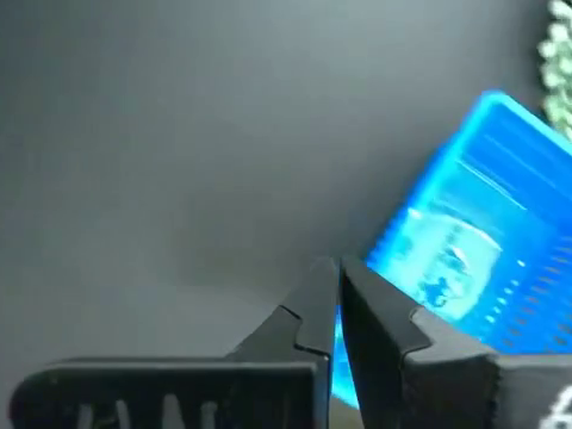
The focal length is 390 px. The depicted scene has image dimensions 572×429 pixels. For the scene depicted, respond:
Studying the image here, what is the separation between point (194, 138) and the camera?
224 millimetres

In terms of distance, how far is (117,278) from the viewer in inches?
8.85

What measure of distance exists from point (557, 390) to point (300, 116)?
0.206m

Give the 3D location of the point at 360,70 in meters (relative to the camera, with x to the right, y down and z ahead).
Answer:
(0.044, -0.085, 0.226)

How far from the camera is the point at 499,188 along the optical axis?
0.745ft

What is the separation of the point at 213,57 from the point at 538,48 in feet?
0.644

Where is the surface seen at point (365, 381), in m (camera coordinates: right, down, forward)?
(0.016, 0.035, 0.079)

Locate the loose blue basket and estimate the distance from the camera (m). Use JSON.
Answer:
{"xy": [524, 253], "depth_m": 0.229}

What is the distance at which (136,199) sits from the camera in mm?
224

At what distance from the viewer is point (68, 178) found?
22.3 cm

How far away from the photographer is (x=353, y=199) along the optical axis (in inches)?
8.94

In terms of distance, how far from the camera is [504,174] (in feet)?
0.702

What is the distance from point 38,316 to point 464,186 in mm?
257

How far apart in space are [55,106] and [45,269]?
0.300 ft

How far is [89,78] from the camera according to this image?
222mm
